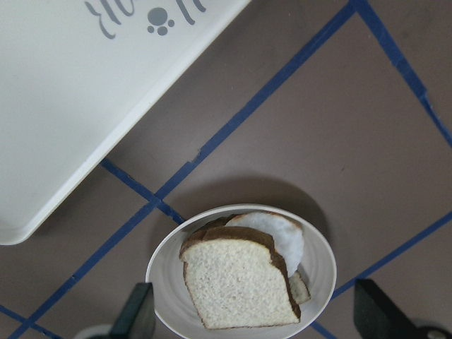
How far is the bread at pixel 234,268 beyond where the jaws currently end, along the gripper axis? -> around 0.140 m
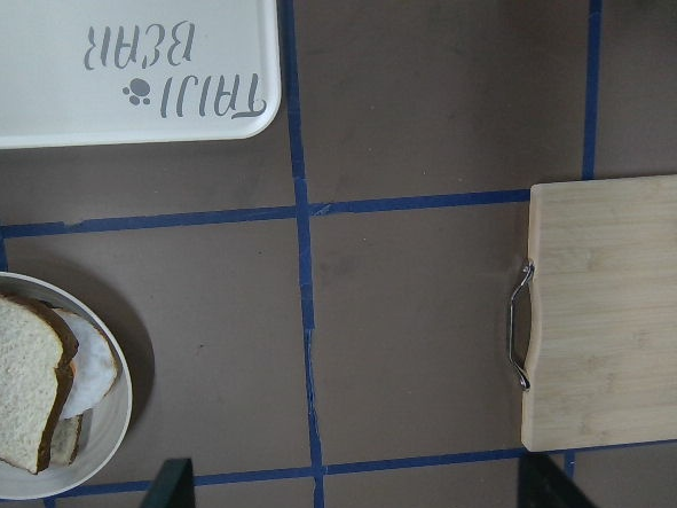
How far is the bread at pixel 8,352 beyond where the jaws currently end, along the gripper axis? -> around 0.238 m
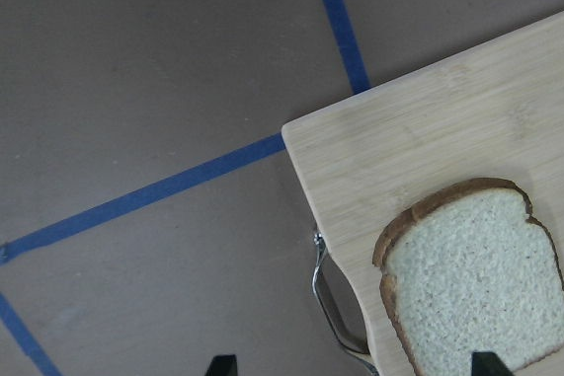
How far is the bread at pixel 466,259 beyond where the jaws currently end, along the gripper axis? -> around 0.109 m
